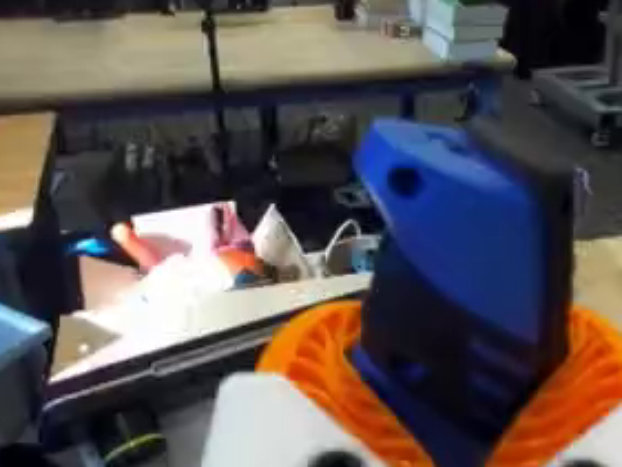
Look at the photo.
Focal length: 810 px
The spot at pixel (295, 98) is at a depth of 225 centimetres.
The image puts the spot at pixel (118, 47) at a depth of 242 centimetres.
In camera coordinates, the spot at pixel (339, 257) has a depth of 100 centimetres.
